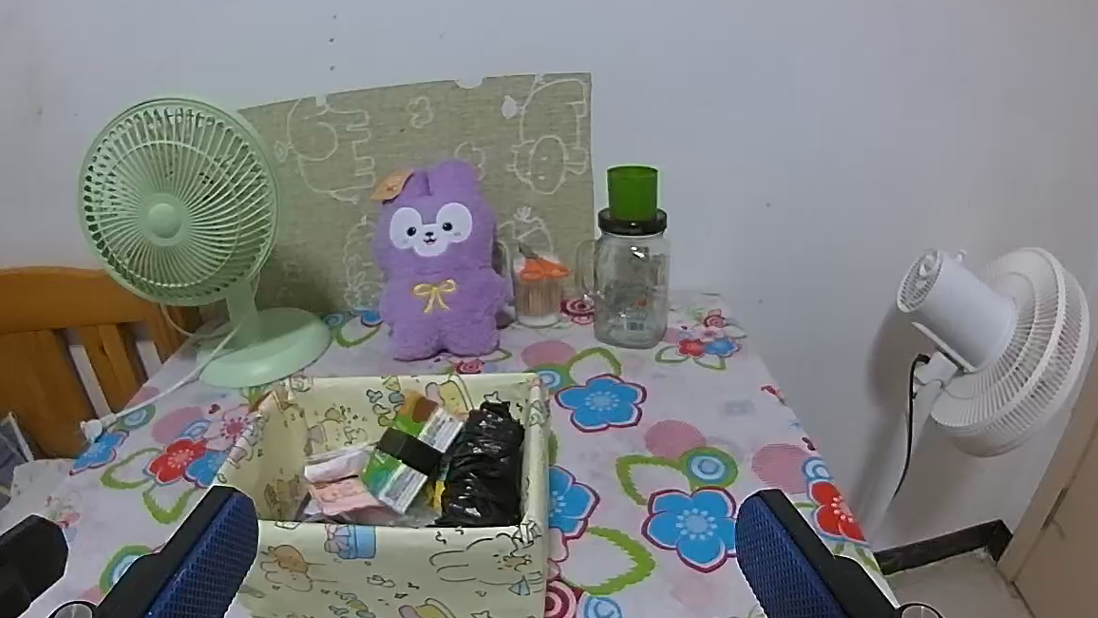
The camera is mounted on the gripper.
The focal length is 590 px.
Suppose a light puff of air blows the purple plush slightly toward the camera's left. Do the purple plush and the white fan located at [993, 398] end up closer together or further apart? further apart
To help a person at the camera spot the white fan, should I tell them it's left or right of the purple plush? right
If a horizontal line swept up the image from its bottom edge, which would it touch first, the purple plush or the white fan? the white fan
